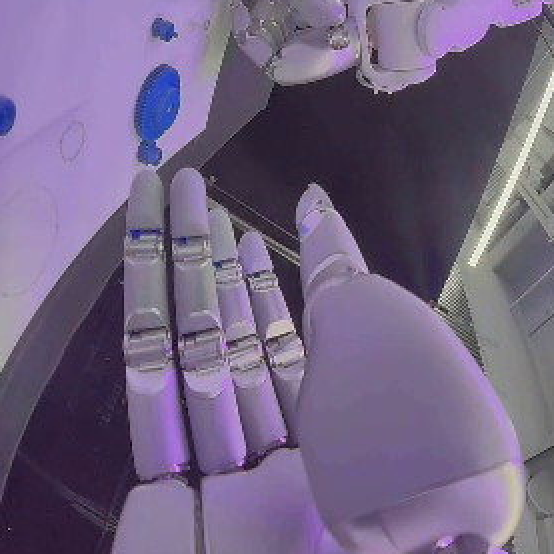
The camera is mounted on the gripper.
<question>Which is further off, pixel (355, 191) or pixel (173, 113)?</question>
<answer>Measured from the camera, the farther of pixel (355, 191) and pixel (173, 113) is pixel (355, 191).</answer>
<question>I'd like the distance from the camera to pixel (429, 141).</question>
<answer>From the viewpoint of this photo, pixel (429, 141) is 1.029 m away.</answer>
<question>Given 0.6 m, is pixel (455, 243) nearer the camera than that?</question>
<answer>nope</answer>
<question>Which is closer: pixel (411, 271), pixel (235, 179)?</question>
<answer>Between pixel (411, 271) and pixel (235, 179), the lens is nearest to pixel (235, 179).</answer>
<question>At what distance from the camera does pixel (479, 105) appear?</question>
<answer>Seen from the camera, pixel (479, 105) lies at a depth of 0.953 m.</answer>
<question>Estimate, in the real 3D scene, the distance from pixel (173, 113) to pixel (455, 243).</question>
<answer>Taking depth into account, pixel (173, 113) and pixel (455, 243) are 1.418 m apart.</answer>
